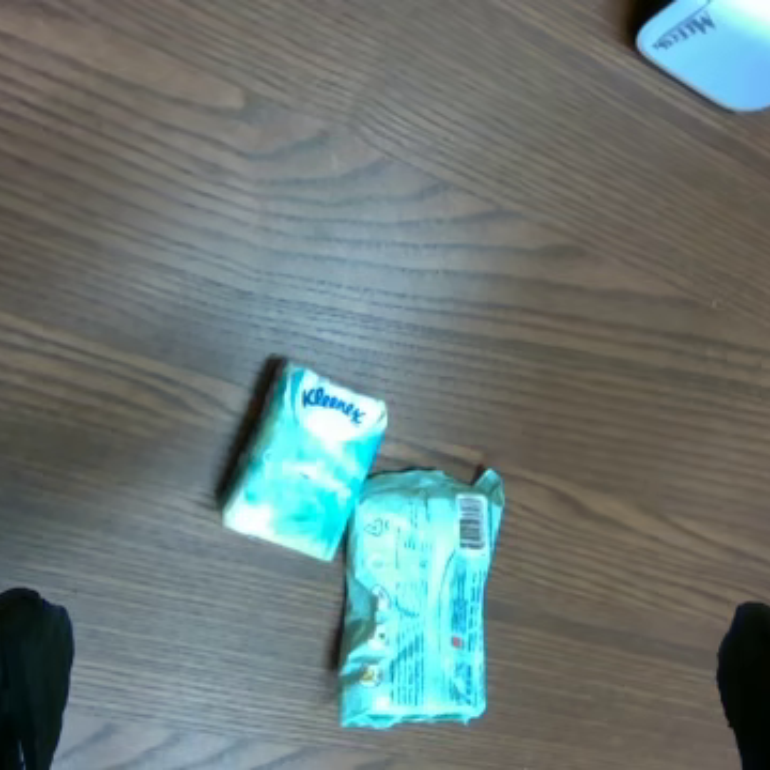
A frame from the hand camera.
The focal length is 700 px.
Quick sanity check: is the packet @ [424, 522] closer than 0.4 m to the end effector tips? yes
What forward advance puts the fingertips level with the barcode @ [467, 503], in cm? 20.2 cm from the fingertips.
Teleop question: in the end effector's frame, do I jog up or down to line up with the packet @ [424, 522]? Move down.
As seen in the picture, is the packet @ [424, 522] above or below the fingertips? In the picture, the packet @ [424, 522] is above the fingertips.
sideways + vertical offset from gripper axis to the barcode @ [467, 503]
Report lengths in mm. Shift 39 mm right and 124 mm down.
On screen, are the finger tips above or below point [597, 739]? In the image, the finger tips are above point [597, 739].
